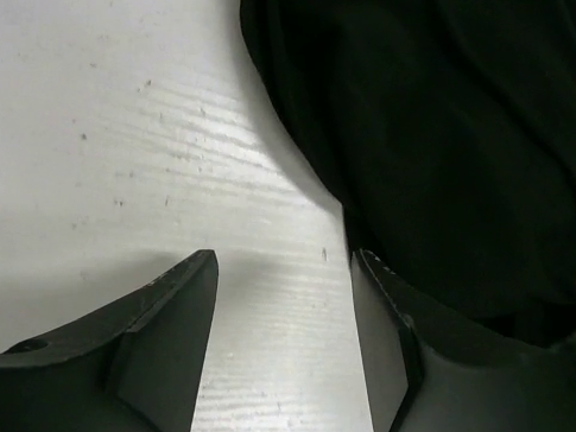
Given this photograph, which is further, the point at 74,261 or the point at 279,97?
the point at 279,97

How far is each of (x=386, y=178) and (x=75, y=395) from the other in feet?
0.505

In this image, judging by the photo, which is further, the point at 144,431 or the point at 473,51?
the point at 473,51

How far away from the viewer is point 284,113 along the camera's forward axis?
0.176 meters

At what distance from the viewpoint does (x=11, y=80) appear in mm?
144

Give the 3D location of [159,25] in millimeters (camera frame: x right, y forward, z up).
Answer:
(-45, 161, 66)

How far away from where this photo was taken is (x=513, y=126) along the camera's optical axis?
0.215 meters

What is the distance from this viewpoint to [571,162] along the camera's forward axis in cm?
22.4

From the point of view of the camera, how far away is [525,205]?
0.721ft

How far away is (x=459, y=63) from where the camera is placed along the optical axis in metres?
0.203

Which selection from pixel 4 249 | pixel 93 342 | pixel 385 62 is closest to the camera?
pixel 93 342

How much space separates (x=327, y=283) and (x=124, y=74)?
11.0cm

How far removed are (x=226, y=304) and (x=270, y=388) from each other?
0.040 m

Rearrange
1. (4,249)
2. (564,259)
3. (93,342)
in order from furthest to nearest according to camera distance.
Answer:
(564,259), (4,249), (93,342)

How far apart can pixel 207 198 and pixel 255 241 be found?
0.082ft

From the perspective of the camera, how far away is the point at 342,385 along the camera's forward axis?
0.197m

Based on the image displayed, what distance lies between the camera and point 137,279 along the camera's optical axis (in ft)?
0.529

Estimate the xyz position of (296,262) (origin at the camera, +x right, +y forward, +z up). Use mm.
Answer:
(3, 185, -19)

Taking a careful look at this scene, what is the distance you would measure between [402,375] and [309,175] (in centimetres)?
11.3

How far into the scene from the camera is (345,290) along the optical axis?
0.195 metres

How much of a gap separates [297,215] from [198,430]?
8.9 centimetres

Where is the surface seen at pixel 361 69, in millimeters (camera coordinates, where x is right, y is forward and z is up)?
(29, 180, 58)

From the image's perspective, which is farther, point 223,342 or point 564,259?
point 564,259
